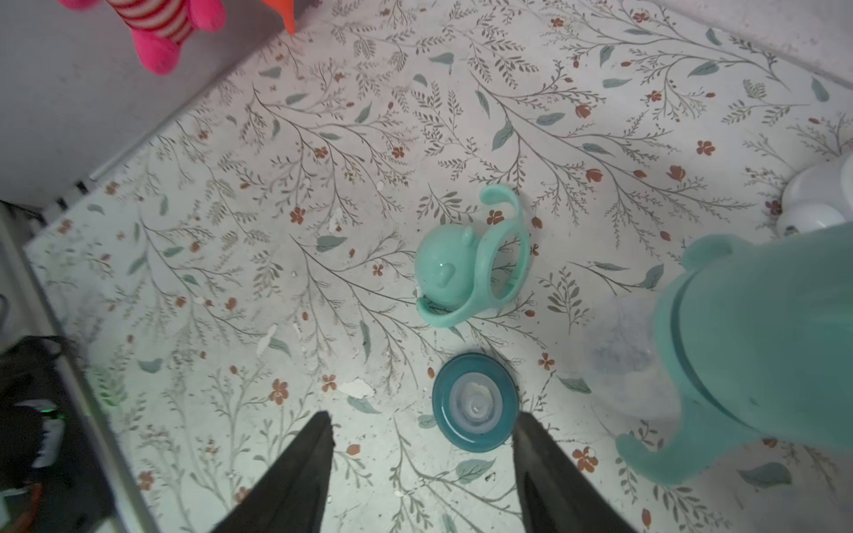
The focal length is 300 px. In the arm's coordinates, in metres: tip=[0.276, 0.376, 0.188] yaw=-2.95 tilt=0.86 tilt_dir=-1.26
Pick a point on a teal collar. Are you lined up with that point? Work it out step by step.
Teal collar: pixel (474, 401)
Spot straight below the gripper: (450, 409)
Offset right in the picture ~ 0.017 m
Offset up in the picture ~ 0.006 m
Picture right, in the arm's axes = (cos(yaw), sin(yaw)) = (cos(-2.95), sin(-2.95)) = (-0.982, -0.190)
Picture up, in the arm's axes = (-sin(yaw), cos(yaw)) = (0.190, -0.982)
Move = offset right * picture right + offset up * picture up = 0.017 * (-0.982, -0.190) + 0.006 * (0.190, -0.982) = (-0.016, -0.009) m
New position = tip + move = (0.276, 0.376) + (-0.016, -0.009) = (0.260, 0.367) m
Length of the move = sqrt((-0.016)**2 + (-0.009)**2) = 0.018 m
Lined up (within 0.02 m)? 0.018 < 0.02, so yes
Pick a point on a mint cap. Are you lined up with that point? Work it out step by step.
Mint cap: pixel (442, 272)
Spot straight below the gripper: (450, 409)
Offset right in the picture ~ -0.002 m
Offset up in the picture ~ 0.093 m
Picture right, in the arm's axes = (cos(yaw), sin(yaw)) = (cos(-2.95), sin(-2.95)) = (-0.982, -0.190)
Picture up, in the arm's axes = (-sin(yaw), cos(yaw)) = (0.190, -0.982)
Move = offset right * picture right + offset up * picture up = -0.002 * (-0.982, -0.190) + 0.093 * (0.190, -0.982) = (0.020, -0.091) m
New position = tip + move = (0.276, 0.376) + (0.020, -0.091) = (0.296, 0.285) m
Length of the move = sqrt(0.020**2 + (-0.091)**2) = 0.093 m
Lined up (within 0.02 m)? 0.093 >= 0.02, so no
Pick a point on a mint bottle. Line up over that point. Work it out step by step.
Mint bottle: pixel (761, 351)
Spot straight below the gripper: (450, 409)
Offset right in the picture ~ 0.111 m
Offset up in the picture ~ 0.023 m
Picture right, in the arm's axes = (cos(yaw), sin(yaw)) = (cos(-2.95), sin(-2.95)) = (-0.982, -0.190)
Picture up, in the arm's axes = (-sin(yaw), cos(yaw)) = (0.190, -0.982)
Move = offset right * picture right + offset up * picture up = 0.111 * (-0.982, -0.190) + 0.023 * (0.190, -0.982) = (-0.105, -0.044) m
New position = tip + move = (0.276, 0.376) + (-0.105, -0.044) = (0.171, 0.332) m
Length of the move = sqrt((-0.105)**2 + (-0.044)**2) = 0.114 m
Lined up already (within 0.02 m)? 0.114 >= 0.02, so no
